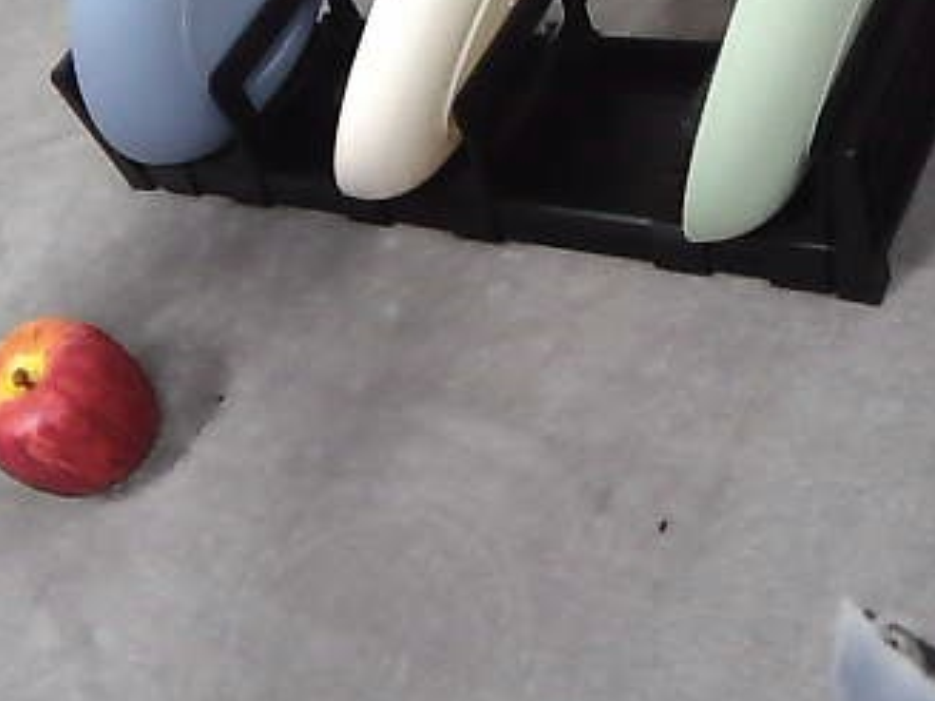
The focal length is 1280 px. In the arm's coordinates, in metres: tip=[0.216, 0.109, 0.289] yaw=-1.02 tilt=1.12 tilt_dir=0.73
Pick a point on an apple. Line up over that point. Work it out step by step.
Apple: pixel (64, 411)
Going straight down, the gripper lands: below the picture
Gap right in the picture: about -0.227 m
Gap up in the picture: about 0.261 m
Picture right, in the arm's axes = (cos(yaw), sin(yaw)) = (cos(-1.02), sin(-1.02)) = (0.523, -0.852)
Picture up, in the arm's axes = (-sin(yaw), cos(yaw)) = (0.852, 0.523)
Move = gap right * picture right + gap up * picture up = -0.227 * (0.523, -0.852) + 0.261 * (0.852, 0.523) = (0.104, 0.330) m
Goal = tip + move = (0.216, 0.109) + (0.104, 0.330) = (0.320, 0.439) m
Length of the move = sqrt(0.104^2 + 0.330^2) = 0.346 m
Lined up to begin with (within 0.02 m)? 0.346 >= 0.02, so no
